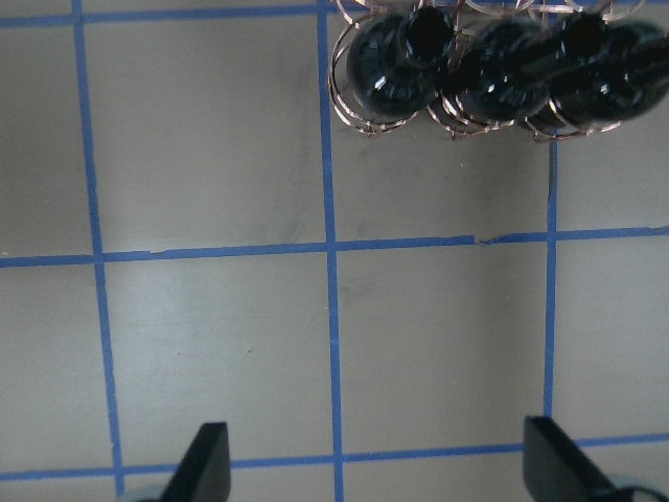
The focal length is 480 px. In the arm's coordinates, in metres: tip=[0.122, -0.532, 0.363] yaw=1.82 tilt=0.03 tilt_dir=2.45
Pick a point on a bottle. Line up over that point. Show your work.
Bottle: pixel (379, 56)
Where the gripper would land: (341, 279)
Offset right in the image ≈ 0.023 m
Offset up in the image ≈ 0.174 m
Image right, in the arm's axes = (cos(yaw), sin(yaw)) = (cos(1.82), sin(1.82)) = (-0.247, 0.969)
Image up, in the arm's axes = (-sin(yaw), cos(yaw)) = (-0.969, -0.247)
Move = offset right * image right + offset up * image up = 0.023 * (-0.247, 0.969) + 0.174 * (-0.969, -0.247) = (-0.174, -0.021) m
New position = tip + move = (0.122, -0.532) + (-0.174, -0.021) = (-0.052, -0.553) m
Length of the move = sqrt((-0.174)^2 + (-0.021)^2) = 0.175 m
Lined up already (within 0.02 m)? 0.175 >= 0.02, so no
